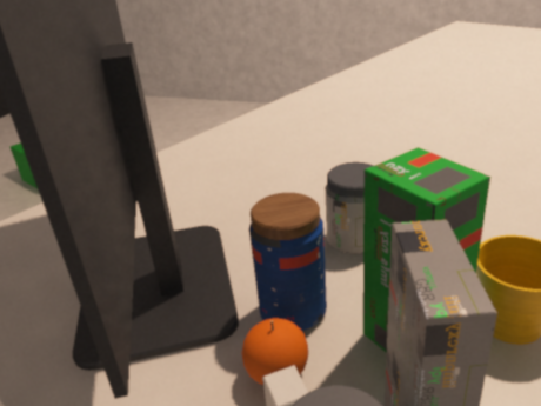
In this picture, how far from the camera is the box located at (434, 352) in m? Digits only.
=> 0.287
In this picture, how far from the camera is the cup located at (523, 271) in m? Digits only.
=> 0.517
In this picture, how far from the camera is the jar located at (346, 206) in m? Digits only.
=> 0.601
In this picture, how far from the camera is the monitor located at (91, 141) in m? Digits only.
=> 0.350
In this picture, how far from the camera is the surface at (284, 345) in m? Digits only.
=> 0.449
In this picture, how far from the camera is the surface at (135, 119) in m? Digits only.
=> 0.485
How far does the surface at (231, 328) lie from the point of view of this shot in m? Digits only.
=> 0.535
